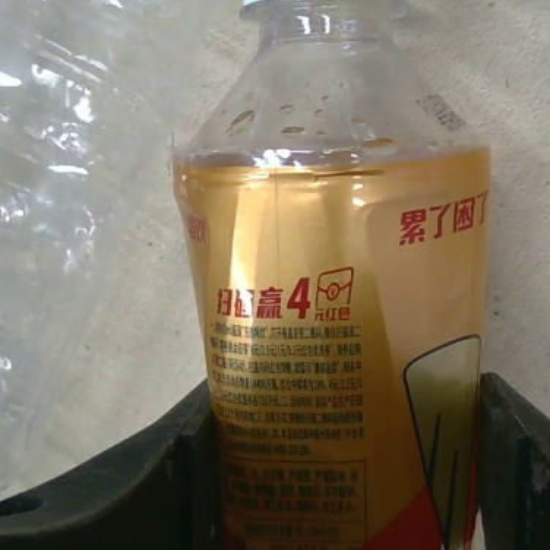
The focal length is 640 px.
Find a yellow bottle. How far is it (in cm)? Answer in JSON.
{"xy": [335, 199], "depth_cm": 9.7}
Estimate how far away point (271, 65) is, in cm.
11.5
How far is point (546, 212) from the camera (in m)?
0.157
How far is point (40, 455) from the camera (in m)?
0.223
